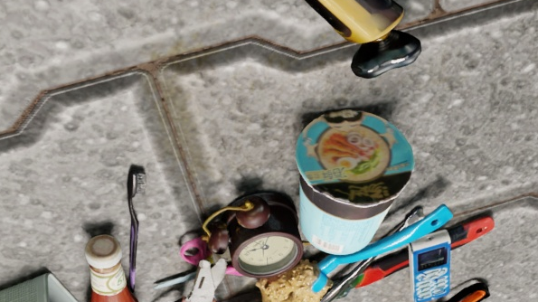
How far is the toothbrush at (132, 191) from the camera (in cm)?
83.2
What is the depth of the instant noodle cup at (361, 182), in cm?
81.2
